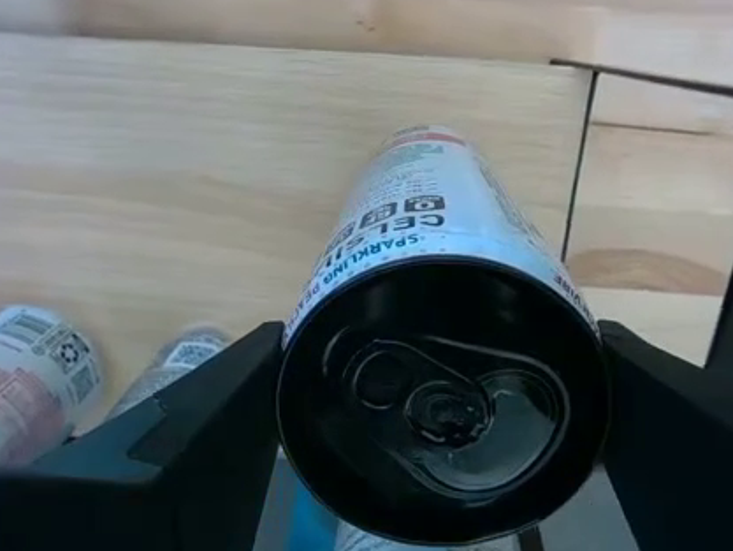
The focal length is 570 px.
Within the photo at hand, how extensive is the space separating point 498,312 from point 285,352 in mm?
34

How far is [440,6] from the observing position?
0.253 m

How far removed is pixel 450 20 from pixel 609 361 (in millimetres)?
211

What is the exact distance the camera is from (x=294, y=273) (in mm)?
262

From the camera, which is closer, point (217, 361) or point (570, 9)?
point (217, 361)

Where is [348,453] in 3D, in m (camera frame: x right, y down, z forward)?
(-0.003, 0.029, 0.093)

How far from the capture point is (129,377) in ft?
0.958

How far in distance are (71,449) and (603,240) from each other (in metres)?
0.277

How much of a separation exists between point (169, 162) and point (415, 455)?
196 mm

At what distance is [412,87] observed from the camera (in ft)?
0.741

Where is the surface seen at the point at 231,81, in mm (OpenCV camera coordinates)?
(-55, -79, 231)

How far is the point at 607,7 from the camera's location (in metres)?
0.248

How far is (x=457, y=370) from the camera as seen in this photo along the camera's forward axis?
0.292ft

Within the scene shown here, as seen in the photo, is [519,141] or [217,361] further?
[519,141]

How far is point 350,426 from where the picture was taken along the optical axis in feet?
0.304

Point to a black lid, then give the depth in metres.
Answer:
(438, 404), 0.090 metres

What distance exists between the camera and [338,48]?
0.264 metres

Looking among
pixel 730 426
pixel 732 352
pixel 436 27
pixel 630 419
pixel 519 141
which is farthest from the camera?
pixel 436 27
